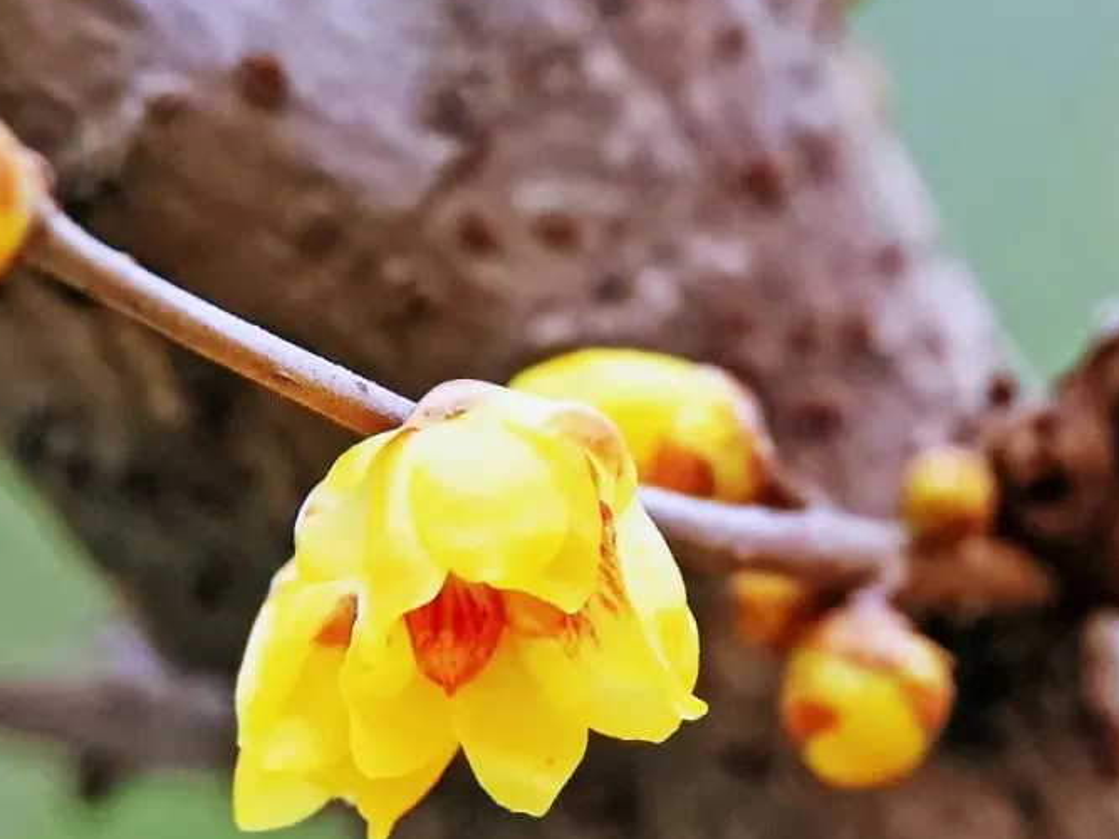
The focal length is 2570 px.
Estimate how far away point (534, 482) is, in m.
0.10
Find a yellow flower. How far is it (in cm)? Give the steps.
Pixel: (463, 618)
Opposite edges: (235, 792), (633, 484)
Apparent size = √((633 - 235)² + (792 - 484)²) = 503 px
Actual size ≈ 2.0 cm
Distance from the camera = focal length · actual size / apparent size = 2570 · 2.0 / 503 = 10.2 cm
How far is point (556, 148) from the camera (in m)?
0.16
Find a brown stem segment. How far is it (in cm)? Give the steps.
Pixel: (212, 329)
Opposite edges: (34, 235), (396, 423)
Apparent size = √((396 - 34)² + (423 - 235)²) = 408 px
Actual size ≈ 1.7 cm
Distance from the camera = focal length · actual size / apparent size = 2570 · 1.7 / 408 = 10.7 cm
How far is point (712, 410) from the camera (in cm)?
13.9
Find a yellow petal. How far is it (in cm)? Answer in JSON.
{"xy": [643, 640], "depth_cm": 10.3}
